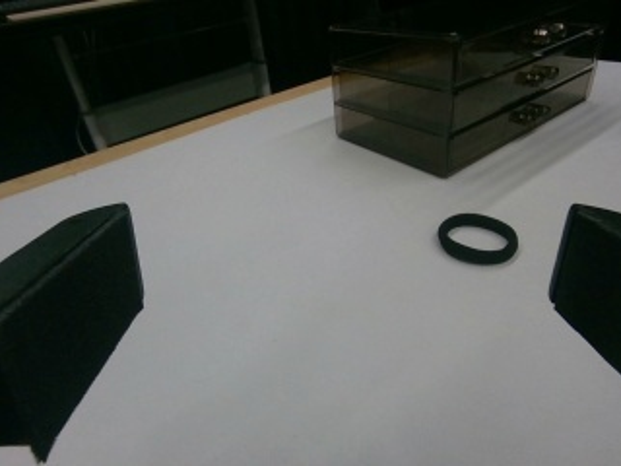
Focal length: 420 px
Query: Distance between the spot at pixel 111,33 and the spot at pixel 550,74 please
Measure in inches. Format: JSON
Result: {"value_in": 73.8}
Query: How far back from the lens is the spot at pixel 550,74, in inches? Format: JSON
Result: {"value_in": 14.5}
Query: From the spot at pixel 328,253, how far is the spot at pixel 177,76, in inches? Format: JSON
Result: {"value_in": 76.5}
